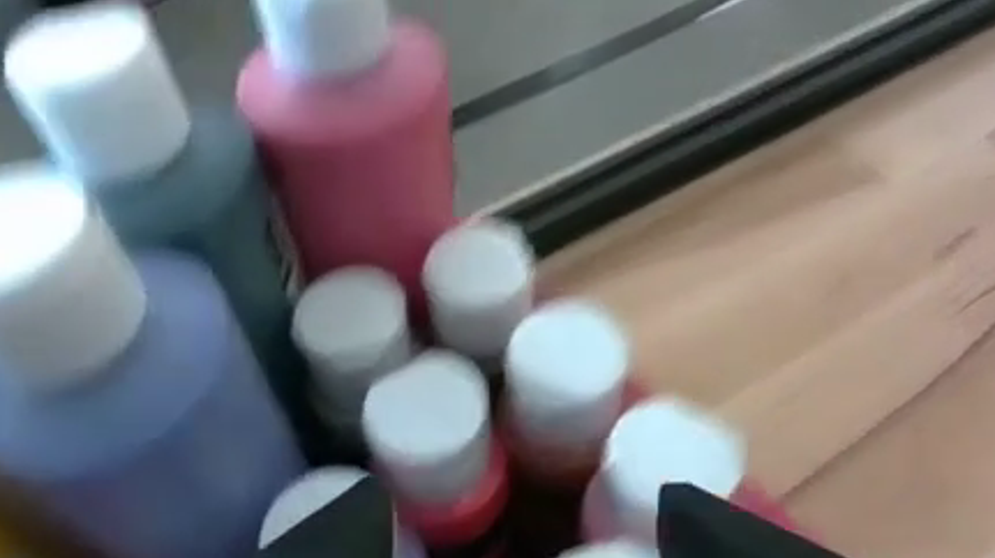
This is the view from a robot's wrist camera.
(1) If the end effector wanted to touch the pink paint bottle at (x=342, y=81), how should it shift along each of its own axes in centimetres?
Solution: 3.6 to the left; 6.1 up; 8.0 forward
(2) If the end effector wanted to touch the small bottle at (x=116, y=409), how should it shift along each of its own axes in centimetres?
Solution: 6.5 to the left; 1.0 up; 1.5 forward
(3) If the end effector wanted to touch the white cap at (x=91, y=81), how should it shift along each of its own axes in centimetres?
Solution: 7.6 to the left; 6.0 up; 4.6 forward
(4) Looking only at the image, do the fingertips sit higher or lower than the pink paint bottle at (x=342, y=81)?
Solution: lower
